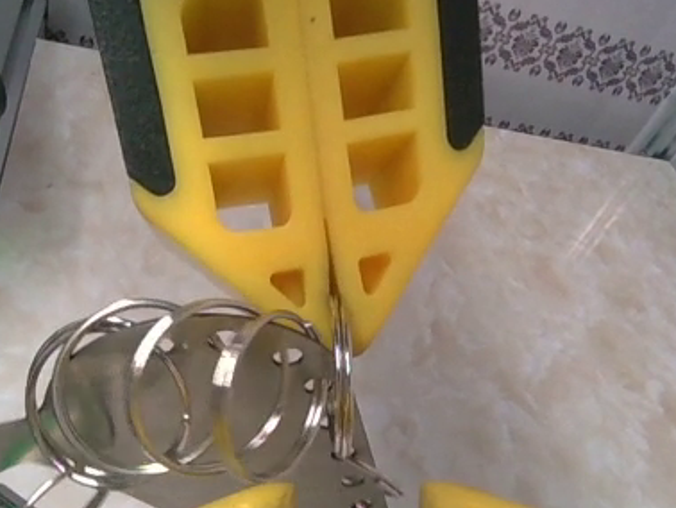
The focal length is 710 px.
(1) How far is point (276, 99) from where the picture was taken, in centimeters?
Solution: 9.7 centimetres.
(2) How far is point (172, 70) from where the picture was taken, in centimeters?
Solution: 9.3 centimetres.
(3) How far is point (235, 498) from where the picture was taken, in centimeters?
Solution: 8.5 centimetres.
